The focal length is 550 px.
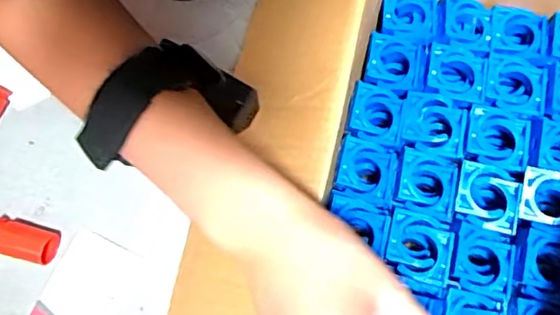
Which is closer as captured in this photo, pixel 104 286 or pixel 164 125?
pixel 164 125

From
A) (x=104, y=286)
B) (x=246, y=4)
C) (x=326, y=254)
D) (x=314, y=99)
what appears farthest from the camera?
(x=246, y=4)

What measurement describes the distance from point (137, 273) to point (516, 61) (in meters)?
0.309

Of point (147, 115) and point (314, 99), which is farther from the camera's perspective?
point (314, 99)

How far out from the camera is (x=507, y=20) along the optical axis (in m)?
0.374

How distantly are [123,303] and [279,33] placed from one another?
8.77 inches

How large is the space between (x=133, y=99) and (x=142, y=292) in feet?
0.624

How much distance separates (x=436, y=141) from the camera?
356 mm

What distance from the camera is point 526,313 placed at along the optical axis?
1.082 feet

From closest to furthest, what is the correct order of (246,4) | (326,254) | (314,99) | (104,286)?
1. (326,254)
2. (314,99)
3. (104,286)
4. (246,4)

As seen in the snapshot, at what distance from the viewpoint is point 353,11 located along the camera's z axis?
345 mm

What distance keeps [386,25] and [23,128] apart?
0.967 ft

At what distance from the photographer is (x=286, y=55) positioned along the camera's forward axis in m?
0.372

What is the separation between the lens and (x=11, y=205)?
17.27 inches

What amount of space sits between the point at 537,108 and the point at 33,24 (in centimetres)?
30.1

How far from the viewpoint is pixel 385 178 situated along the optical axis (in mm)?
357

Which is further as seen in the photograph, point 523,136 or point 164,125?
point 523,136

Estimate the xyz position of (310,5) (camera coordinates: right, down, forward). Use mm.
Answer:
(22, -106, 373)

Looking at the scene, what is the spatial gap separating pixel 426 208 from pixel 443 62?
3.96 inches

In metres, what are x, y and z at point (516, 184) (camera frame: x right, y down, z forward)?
(0.151, 0.016, 0.344)

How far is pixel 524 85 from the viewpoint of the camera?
0.365 metres

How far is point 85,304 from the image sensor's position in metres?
0.419

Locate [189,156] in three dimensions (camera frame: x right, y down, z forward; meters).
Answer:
(-0.042, -0.002, 0.267)
